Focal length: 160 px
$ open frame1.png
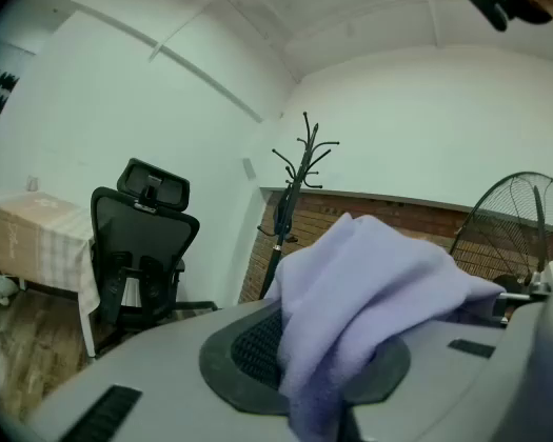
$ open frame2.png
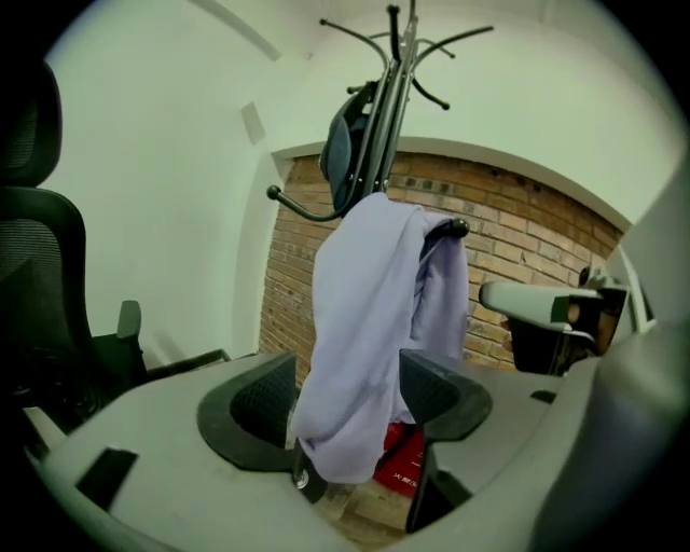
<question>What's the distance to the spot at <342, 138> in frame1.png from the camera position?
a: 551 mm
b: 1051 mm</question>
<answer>b: 1051 mm</answer>
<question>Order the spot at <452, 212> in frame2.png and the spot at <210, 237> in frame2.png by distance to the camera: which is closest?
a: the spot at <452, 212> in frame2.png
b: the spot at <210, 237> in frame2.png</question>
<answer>a: the spot at <452, 212> in frame2.png</answer>
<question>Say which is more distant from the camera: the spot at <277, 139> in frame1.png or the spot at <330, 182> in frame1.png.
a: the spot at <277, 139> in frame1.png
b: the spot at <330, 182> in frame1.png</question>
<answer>a: the spot at <277, 139> in frame1.png</answer>
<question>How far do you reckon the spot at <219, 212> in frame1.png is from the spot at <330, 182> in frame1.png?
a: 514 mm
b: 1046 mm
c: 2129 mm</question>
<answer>b: 1046 mm</answer>
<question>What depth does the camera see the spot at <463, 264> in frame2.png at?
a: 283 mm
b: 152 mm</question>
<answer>b: 152 mm</answer>
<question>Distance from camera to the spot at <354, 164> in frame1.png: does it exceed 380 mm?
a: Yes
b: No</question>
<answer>a: Yes</answer>
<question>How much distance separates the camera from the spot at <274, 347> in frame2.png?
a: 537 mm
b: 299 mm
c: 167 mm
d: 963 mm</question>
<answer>d: 963 mm</answer>
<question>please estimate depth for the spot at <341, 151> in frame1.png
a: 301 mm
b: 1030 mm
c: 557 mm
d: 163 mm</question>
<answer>b: 1030 mm</answer>
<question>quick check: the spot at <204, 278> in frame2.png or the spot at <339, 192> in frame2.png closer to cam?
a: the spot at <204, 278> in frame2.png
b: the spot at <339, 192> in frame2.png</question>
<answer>b: the spot at <339, 192> in frame2.png</answer>
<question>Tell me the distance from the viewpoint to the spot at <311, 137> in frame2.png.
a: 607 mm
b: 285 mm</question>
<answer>a: 607 mm</answer>
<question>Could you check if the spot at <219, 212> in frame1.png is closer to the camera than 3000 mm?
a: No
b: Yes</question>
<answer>b: Yes</answer>
